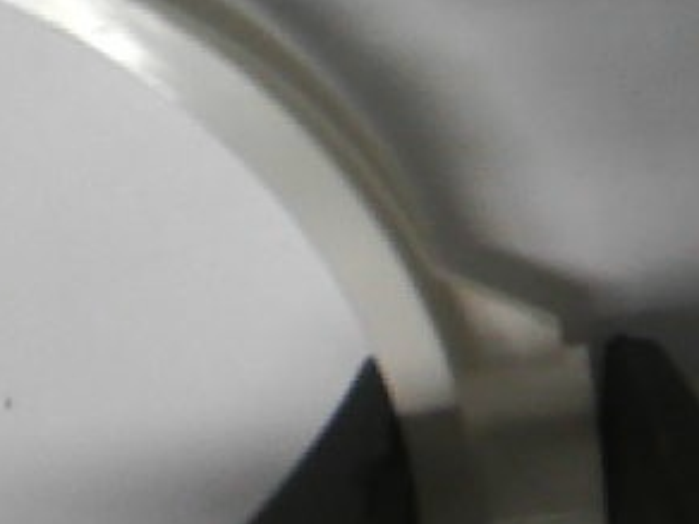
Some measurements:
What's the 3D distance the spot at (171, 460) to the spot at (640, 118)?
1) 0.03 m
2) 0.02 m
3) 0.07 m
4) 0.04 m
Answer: 3
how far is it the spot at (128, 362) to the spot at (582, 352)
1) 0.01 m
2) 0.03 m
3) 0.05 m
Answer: 3
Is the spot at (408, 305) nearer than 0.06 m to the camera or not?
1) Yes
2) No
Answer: 2
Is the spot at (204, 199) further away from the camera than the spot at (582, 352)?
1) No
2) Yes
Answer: 2
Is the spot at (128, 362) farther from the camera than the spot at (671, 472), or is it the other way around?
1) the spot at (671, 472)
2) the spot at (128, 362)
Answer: 2
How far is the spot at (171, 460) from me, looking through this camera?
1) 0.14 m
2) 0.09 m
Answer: 1
